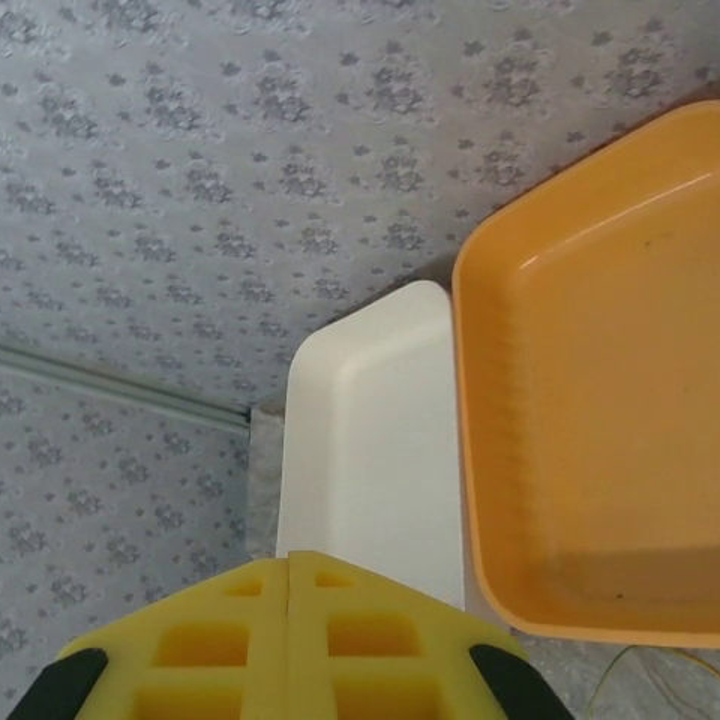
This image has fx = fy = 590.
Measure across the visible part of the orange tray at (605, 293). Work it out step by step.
True span: about 35.4 cm
Edge pixels: (606, 149), (606, 639)
Span in pixels = 639 - 149 = 490 px
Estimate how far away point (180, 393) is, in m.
0.94
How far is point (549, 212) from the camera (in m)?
0.51
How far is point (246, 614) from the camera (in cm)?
7.2
